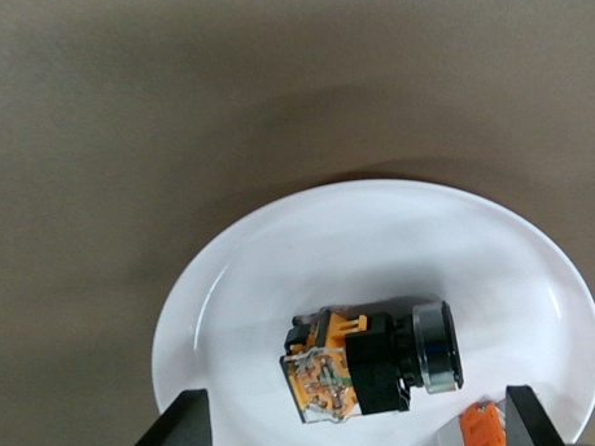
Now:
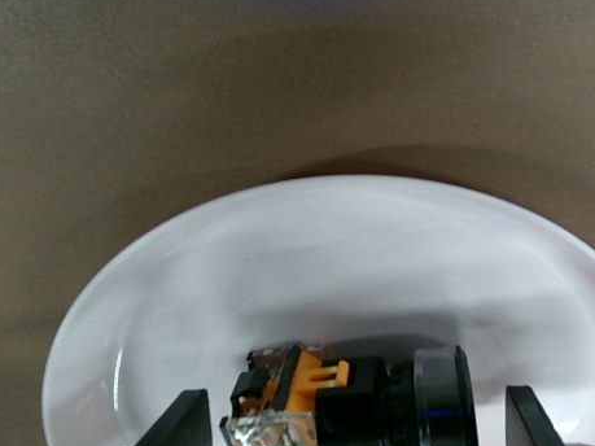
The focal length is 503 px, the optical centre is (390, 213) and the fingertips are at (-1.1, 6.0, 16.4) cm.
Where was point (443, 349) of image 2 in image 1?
[433, 304]
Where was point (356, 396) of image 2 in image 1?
[373, 335]
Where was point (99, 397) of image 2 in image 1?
[185, 355]
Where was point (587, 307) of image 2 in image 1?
[534, 265]
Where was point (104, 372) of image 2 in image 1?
[189, 338]
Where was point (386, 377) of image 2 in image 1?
[394, 326]
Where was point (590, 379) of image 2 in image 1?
[541, 318]
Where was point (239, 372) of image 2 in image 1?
[288, 329]
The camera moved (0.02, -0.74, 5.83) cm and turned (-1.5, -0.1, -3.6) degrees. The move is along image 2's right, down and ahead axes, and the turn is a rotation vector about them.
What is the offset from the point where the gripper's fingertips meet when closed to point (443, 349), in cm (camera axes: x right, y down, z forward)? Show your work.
In image 1: (433, 304)
Lens distortion: small
Without the rotation = (433, 304) rotated by (1.5, 0.1, 3.6) degrees = (428, 293)
Disparity in y = 293 - 349 = -56 px
Pixels from centre = 293 - 213 = 80 px
Depth = (focal length * move down - pixels from centre * move ahead) / disparity = (503 * (-0.74) - 80 * 5.83) / (-56) = (-372.22 - 466.4) / (-56) = -838.62 / (-56) = 15.0 cm
Right of the camera = (x - centre x) * depth / focal length = (443 - 390) * 15.0 / 503 = 1.6 cm
Down from the camera = (y - centre y) * depth / focal length = (349 - 213) * 15.0 / 503 = 4.1 cm
Offset = (right, down, depth) - fingertips = (1.6, 4.1, 15.0) - (-1.1, 6.0, 16.4) = (2.7, -1.9, -1.4) cm
Between the fingers? no
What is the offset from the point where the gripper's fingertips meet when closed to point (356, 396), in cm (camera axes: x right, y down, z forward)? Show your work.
In image 1: (373, 335)
Lens distortion: small
Without the rotation = (373, 335) rotated by (1.5, 0.1, 3.6) degrees = (367, 320)
Disparity in y = 320 - 396 = -76 px
Pixels from centre = 320 - 213 = 107 px
Depth = (focal length * move down - pixels from centre * move ahead) / disparity = (503 * (-0.74) - 107 * 5.83) / (-76) = (-372.22 - 623.81) / (-76) = -996.03 / (-76) = 13.1 cm
Right of the camera = (x - centre x) * depth / focal length = (356 - 390) * 13.1 / 503 = -0.9 cm
Down from the camera = (y - centre y) * depth / focal length = (396 - 213) * 13.1 / 503 = 4.8 cm
Offset = (right, down, depth) - fingertips = (-0.9, 4.8, 13.1) - (-1.1, 6.0, 16.4) = (0.2, -1.2, -3.3) cm
Between the fingers? maybe
